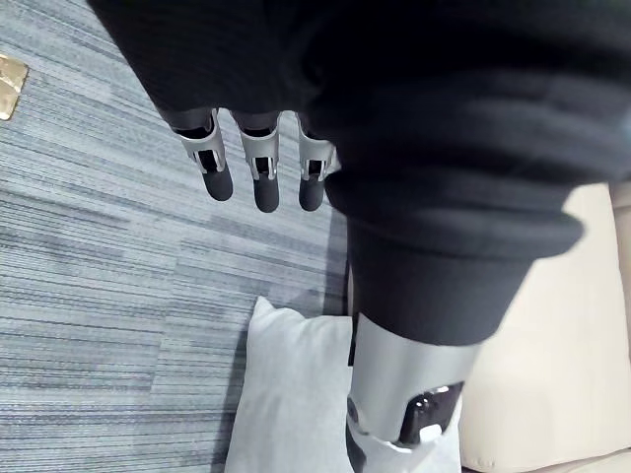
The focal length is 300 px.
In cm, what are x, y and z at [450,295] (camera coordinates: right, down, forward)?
(2.7, 1.1, 6.3)

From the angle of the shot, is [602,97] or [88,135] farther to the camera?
[88,135]

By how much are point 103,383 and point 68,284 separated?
158 mm

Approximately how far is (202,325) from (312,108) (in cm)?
54.4

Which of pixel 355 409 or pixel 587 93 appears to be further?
pixel 355 409

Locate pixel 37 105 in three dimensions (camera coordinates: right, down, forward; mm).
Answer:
(-439, -214, 458)

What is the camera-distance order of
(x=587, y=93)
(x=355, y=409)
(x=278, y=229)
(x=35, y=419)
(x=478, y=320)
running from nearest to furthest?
(x=587, y=93)
(x=478, y=320)
(x=355, y=409)
(x=35, y=419)
(x=278, y=229)

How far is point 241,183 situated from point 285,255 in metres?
0.18

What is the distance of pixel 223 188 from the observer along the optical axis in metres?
0.17

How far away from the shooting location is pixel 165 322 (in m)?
0.51

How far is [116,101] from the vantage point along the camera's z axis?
516mm

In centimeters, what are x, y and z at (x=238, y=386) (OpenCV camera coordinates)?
(-15.6, 26.0, 55.1)

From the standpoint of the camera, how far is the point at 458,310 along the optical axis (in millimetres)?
65

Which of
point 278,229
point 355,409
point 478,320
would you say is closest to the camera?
point 478,320

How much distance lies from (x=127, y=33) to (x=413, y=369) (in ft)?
0.33

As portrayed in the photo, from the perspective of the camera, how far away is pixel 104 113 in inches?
19.80

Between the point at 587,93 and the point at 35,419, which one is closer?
the point at 587,93

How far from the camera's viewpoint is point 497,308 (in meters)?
0.07

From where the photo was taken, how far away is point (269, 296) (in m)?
0.61

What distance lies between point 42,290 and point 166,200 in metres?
0.22

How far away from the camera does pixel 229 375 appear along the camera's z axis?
1.791 feet

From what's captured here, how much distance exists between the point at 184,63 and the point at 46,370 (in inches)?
21.54

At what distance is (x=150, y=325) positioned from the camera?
0.49m
